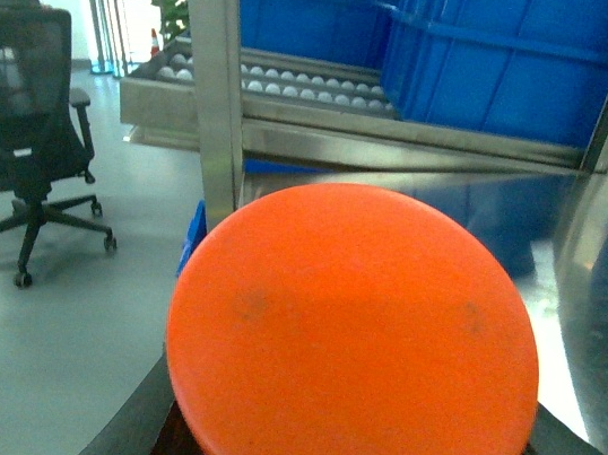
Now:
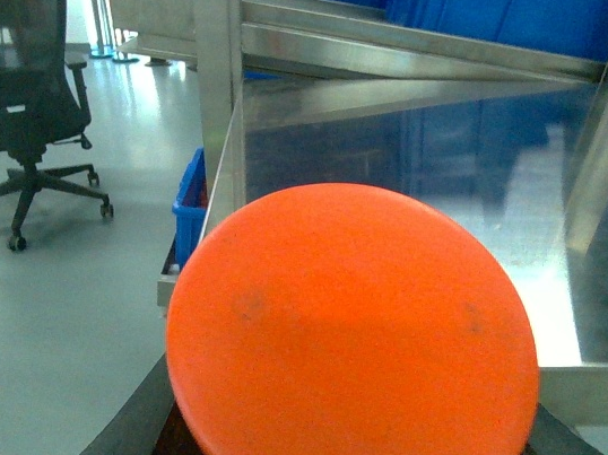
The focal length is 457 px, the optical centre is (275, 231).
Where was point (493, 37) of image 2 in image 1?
[479, 126]
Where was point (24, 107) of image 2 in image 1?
[30, 151]
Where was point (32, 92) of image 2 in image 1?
[38, 135]
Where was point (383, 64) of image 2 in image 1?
[375, 157]
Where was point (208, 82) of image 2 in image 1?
[211, 175]
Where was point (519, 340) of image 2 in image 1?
on the gripper
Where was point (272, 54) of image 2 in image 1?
[271, 149]
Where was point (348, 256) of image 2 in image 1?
moved
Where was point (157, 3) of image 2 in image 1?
[163, 103]
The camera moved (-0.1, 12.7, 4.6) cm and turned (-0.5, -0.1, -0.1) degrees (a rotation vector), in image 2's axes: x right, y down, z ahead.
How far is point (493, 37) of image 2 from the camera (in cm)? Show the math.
In image 1: (479, 126)
Lens distortion: small
Corrected for the turn = (479, 126) rotated by (0.5, 0.1, 0.1) degrees = (481, 122)
Parallax in y = 122 − 37 = 85 px
Pixels from centre = 122 − 231 = -109 px
Depth = (focal length × move down − pixels from centre × move ahead) / parallax = (457 × 12.7 − (-109) × 4.6) / 85 = (5803.9 − (-501.4)) / 85 = 6305.3 / 85 = 74.2 cm
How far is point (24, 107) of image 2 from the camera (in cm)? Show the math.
In image 1: (30, 151)
Lens distortion: small
Corrected for the turn = (30, 151) rotated by (0.5, 0.1, 0.1) degrees = (31, 147)
Parallax in y = 147 − 107 = 40 px
Pixels from centre = 147 − 231 = -84 px
Depth = (focal length × move down − pixels from centre × move ahead) / parallax = (457 × 12.7 − (-84) × 4.6) / 40 = (5803.9 − (-386.4)) / 40 = 6190.3 / 40 = 154.8 cm
